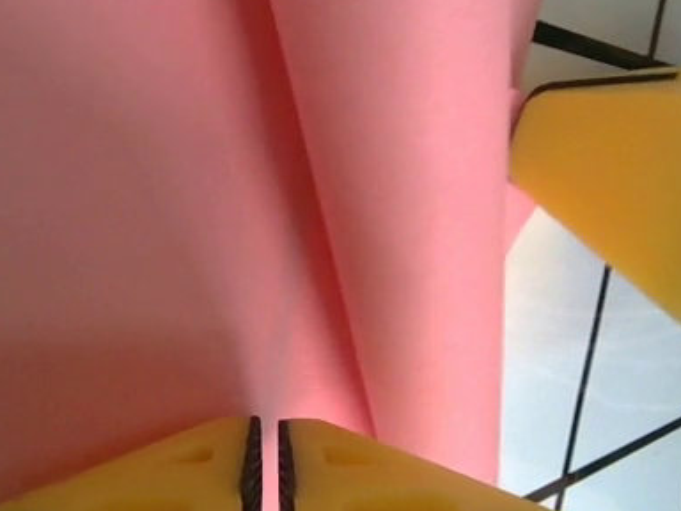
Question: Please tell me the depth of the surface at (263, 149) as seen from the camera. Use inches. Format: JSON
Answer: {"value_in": 3.5}

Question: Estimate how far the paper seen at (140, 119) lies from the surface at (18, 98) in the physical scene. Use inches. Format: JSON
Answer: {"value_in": 0.5}

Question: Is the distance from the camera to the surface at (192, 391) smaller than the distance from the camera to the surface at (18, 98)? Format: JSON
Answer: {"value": false}

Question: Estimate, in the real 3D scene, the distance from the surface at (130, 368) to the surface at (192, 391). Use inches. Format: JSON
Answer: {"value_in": 0.4}

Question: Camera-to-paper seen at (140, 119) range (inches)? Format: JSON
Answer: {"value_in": 3.0}

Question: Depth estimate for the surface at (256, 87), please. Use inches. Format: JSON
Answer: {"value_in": 3.4}

